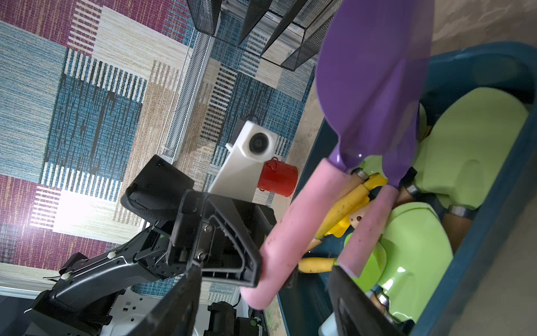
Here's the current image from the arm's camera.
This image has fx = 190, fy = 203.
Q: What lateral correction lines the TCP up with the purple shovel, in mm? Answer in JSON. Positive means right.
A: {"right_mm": 47}
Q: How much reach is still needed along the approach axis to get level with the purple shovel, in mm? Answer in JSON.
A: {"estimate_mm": 32}
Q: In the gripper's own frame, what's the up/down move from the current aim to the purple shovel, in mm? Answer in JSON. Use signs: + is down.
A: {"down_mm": -90}
